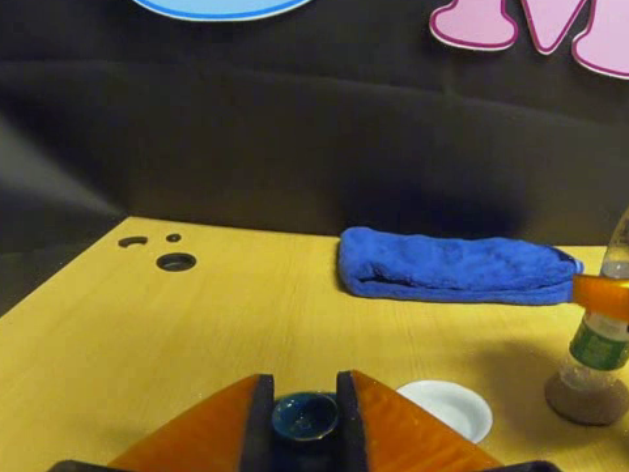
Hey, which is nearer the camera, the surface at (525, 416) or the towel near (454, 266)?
the surface at (525, 416)
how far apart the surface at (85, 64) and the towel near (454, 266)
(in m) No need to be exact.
0.61 m
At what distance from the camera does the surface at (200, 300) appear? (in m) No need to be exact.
0.49 m
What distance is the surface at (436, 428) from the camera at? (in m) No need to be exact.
0.10 m
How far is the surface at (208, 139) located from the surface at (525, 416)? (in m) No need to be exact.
0.54 m
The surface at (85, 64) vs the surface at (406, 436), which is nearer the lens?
the surface at (406, 436)
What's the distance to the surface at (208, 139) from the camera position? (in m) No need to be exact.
0.57 m
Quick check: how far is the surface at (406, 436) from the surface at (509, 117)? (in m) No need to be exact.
0.54 m
